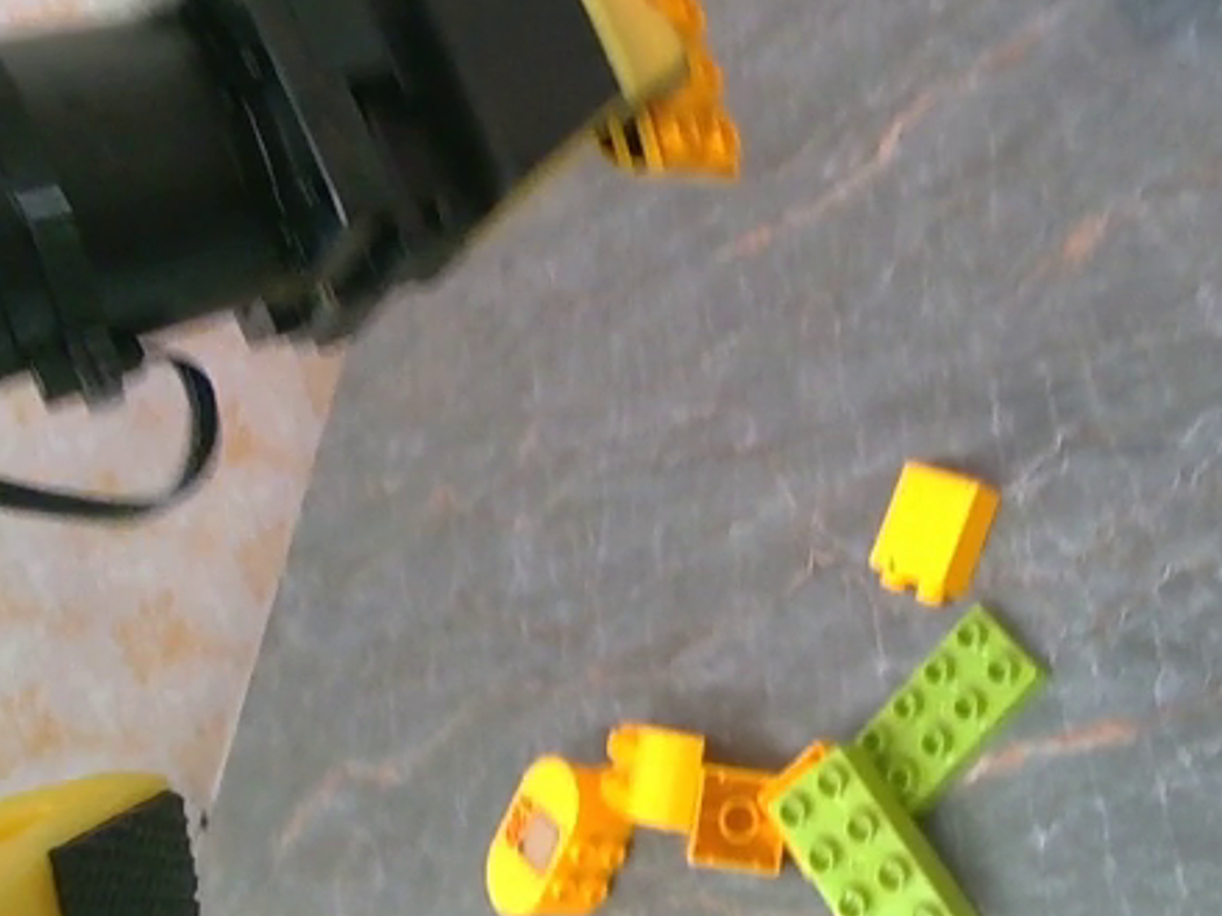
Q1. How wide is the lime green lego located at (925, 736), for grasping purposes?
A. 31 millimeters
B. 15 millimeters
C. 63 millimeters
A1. A

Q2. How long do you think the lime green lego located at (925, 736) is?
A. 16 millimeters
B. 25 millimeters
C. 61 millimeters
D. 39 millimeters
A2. C

